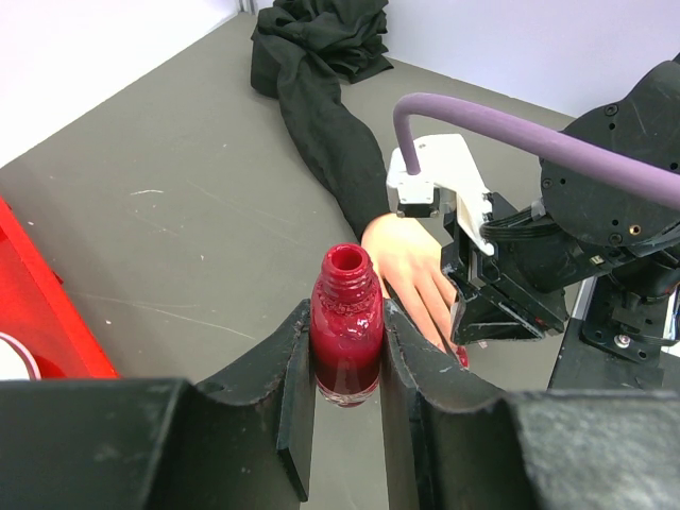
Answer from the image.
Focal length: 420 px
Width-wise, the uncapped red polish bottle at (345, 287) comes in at 1.9 cm.
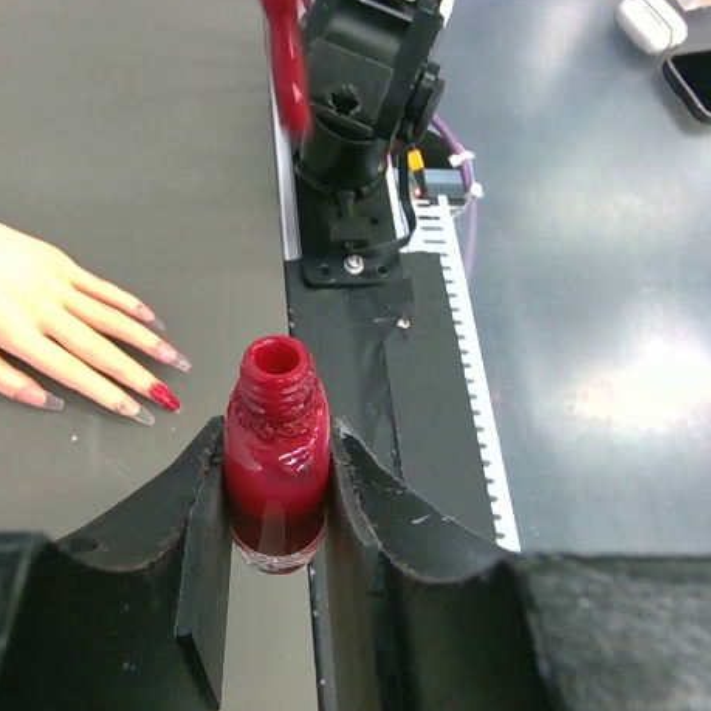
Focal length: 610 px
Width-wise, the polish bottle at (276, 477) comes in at 1.9 cm.
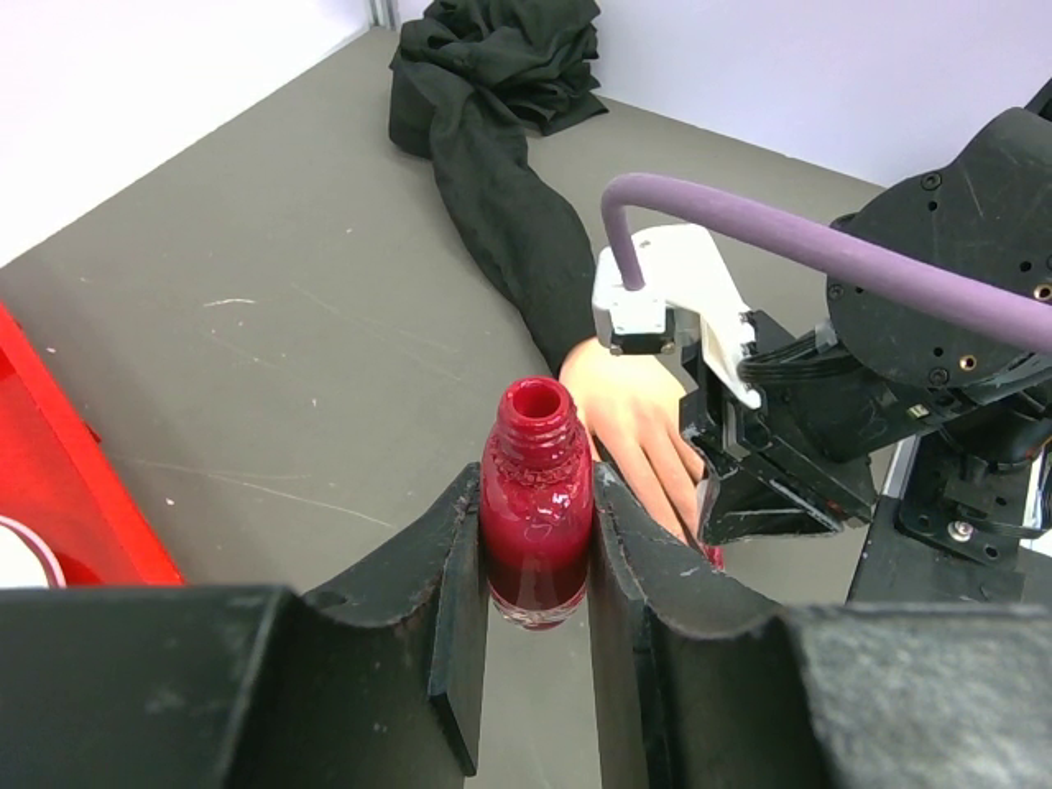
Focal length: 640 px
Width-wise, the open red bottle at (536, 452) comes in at 1.9 cm.
